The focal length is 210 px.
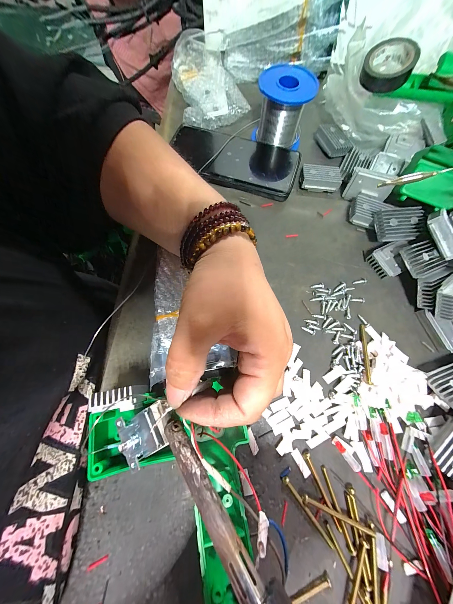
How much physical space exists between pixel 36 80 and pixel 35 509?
0.292 meters

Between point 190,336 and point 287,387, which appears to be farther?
point 287,387

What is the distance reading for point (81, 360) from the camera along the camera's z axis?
0.554 feet

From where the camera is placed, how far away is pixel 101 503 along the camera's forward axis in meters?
0.165

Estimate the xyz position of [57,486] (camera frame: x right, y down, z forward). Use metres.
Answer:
(-0.115, 0.125, 0.141)

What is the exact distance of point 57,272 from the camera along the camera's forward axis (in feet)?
0.609

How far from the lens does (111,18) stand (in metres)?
0.340

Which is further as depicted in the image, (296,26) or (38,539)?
(296,26)

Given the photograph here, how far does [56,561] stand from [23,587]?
1.6 centimetres

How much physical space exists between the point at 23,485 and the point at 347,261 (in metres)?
0.322

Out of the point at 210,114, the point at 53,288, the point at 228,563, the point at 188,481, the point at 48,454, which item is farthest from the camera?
the point at 210,114

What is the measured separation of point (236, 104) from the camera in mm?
272

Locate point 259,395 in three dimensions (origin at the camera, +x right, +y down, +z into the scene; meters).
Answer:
(0.018, 0.051, 0.112)

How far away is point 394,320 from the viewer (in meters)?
0.216

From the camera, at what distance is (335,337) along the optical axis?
8.13 inches

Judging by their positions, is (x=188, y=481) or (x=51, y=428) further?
(x=51, y=428)

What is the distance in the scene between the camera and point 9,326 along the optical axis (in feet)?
0.457

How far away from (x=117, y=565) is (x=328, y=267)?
0.312 metres

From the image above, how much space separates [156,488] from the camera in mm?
167

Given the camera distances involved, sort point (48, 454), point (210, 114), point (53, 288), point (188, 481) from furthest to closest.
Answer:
point (210, 114) → point (53, 288) → point (48, 454) → point (188, 481)

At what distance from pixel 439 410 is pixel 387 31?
1.586 ft

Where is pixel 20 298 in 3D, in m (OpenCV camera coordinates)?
(-0.148, -0.003, 0.149)

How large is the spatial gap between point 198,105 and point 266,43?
139 millimetres
